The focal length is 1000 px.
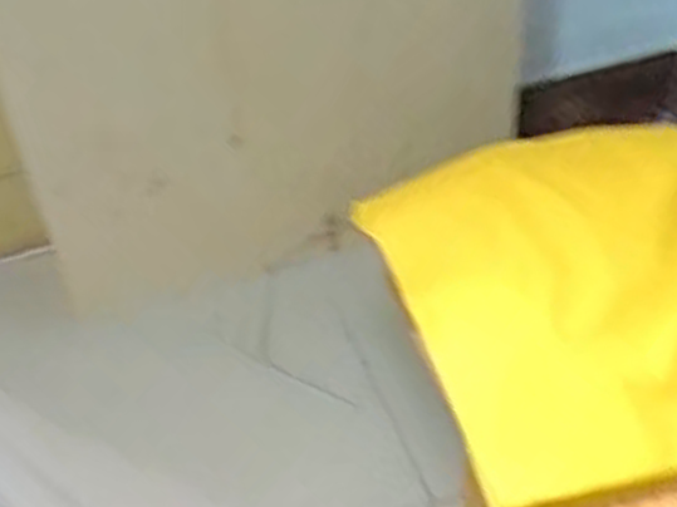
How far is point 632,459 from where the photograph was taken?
535mm

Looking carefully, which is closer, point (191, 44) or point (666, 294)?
point (666, 294)

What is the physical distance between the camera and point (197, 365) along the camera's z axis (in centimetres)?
135.4

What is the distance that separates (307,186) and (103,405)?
41.5 centimetres

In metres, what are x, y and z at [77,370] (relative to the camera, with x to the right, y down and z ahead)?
(-0.357, 0.161, 1.335)

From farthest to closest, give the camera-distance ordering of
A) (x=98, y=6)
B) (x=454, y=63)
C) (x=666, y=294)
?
(x=454, y=63), (x=98, y=6), (x=666, y=294)

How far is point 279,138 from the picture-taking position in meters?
1.252

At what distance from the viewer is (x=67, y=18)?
108.3 centimetres

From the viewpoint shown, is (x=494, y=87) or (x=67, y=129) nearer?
(x=67, y=129)

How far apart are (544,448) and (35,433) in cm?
97.7

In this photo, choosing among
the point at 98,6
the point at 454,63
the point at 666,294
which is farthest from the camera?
the point at 454,63

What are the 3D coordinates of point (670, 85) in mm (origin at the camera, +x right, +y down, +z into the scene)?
(471, -235, 1473)

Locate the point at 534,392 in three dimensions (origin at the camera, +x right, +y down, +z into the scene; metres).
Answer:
(0.111, 0.080, 0.568)

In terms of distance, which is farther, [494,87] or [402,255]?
[494,87]

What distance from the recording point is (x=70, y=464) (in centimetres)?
136.8

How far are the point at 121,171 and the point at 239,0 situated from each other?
243mm

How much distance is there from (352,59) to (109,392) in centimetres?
55.0

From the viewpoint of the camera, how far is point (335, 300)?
1.355 meters

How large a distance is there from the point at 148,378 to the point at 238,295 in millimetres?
172

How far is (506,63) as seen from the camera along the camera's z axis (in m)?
1.271

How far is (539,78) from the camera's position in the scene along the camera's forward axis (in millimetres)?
1326

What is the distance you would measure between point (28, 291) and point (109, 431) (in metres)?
0.233

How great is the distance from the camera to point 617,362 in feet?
1.897
